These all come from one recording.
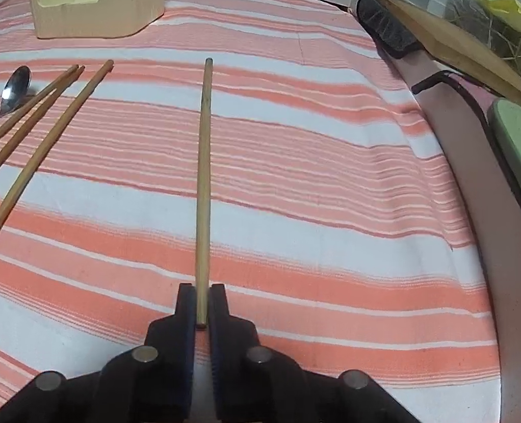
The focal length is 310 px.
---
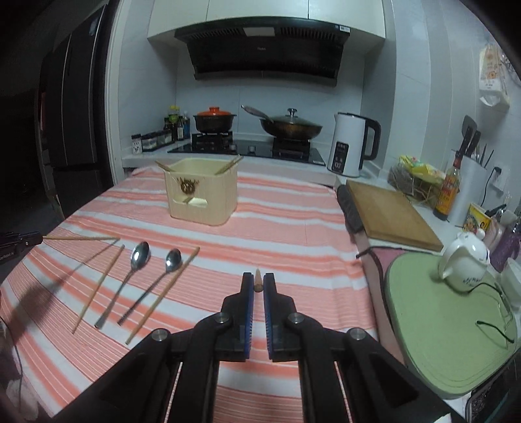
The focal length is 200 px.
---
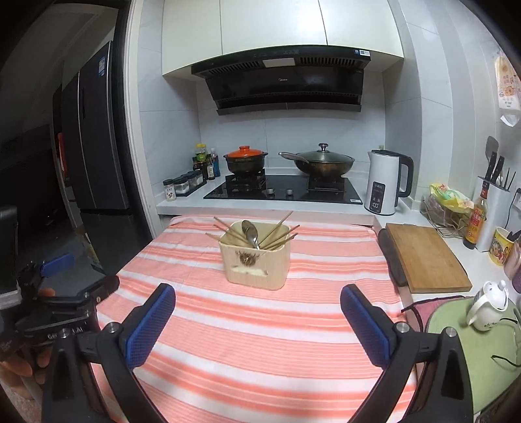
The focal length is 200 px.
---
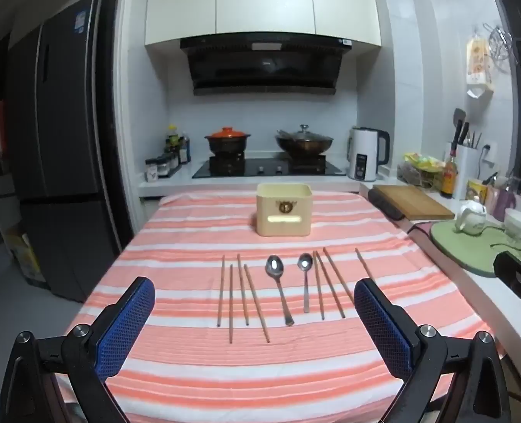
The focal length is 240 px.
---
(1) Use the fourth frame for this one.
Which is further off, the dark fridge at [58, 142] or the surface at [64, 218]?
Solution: the surface at [64, 218]
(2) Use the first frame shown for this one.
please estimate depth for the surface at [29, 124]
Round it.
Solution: 7 inches
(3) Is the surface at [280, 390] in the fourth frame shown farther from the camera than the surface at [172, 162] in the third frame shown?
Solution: no
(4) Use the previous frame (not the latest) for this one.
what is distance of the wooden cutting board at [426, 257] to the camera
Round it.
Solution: 15 inches
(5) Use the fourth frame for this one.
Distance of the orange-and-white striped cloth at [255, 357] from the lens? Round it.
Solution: 13 inches
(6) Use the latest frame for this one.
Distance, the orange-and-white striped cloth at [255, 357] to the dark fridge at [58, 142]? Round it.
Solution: 50 inches
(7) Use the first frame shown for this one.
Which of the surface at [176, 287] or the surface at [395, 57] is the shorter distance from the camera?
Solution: the surface at [176, 287]
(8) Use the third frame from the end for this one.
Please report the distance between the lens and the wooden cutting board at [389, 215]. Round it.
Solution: 16 inches
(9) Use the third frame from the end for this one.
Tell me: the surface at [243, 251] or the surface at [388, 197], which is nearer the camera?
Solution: the surface at [243, 251]
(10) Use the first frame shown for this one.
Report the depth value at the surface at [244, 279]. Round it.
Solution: 6 inches
